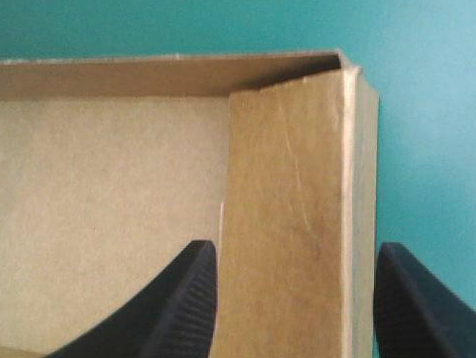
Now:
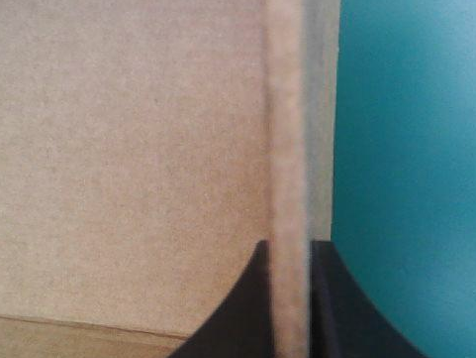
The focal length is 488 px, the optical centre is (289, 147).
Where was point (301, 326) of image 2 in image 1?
moved
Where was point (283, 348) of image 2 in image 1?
moved
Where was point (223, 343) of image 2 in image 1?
on the gripper
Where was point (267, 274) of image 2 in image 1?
on the gripper
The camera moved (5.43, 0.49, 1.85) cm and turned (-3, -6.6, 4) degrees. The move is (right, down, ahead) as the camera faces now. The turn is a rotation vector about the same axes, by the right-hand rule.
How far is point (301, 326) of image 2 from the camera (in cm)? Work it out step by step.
In image 1: it moved, so can't triangulate
Estimated depth ≈ 8.7 cm
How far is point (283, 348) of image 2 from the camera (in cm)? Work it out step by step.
In image 1: it moved, so can't triangulate
Estimated depth ≈ 8.8 cm
